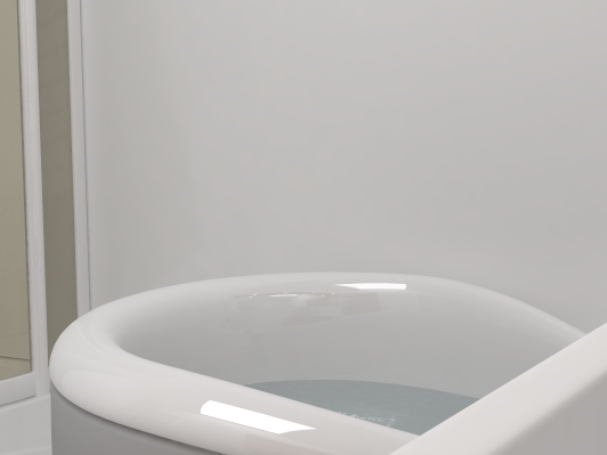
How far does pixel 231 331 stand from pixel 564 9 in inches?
38.1

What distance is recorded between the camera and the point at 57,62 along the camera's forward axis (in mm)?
2788

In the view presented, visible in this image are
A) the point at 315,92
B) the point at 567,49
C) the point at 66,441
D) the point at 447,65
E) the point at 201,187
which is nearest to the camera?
the point at 66,441

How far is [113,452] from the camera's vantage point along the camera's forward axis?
1.50 meters

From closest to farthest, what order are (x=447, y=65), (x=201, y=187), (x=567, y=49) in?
(x=567, y=49)
(x=447, y=65)
(x=201, y=187)

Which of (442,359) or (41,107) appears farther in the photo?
(41,107)

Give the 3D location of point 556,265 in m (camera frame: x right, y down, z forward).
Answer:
(0.53, 0.08, 2.18)

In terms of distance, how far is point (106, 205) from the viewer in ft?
9.52

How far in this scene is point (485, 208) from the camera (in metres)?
2.25

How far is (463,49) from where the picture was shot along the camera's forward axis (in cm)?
223

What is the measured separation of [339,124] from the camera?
2431 mm

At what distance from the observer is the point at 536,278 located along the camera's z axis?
7.23 feet

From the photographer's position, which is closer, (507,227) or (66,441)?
(66,441)

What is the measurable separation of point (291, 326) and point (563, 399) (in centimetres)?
178

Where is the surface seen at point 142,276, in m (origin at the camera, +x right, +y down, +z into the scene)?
(-0.46, 0.14, 2.86)

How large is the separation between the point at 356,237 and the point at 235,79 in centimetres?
53

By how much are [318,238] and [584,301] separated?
2.17 feet

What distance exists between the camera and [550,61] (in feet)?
6.97

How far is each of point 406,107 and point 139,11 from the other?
87cm

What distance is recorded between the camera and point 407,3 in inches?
90.1

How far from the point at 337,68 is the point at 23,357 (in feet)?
3.83

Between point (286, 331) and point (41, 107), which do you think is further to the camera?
point (41, 107)

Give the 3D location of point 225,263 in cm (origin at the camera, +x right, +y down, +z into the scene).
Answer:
(-21, 10, 268)
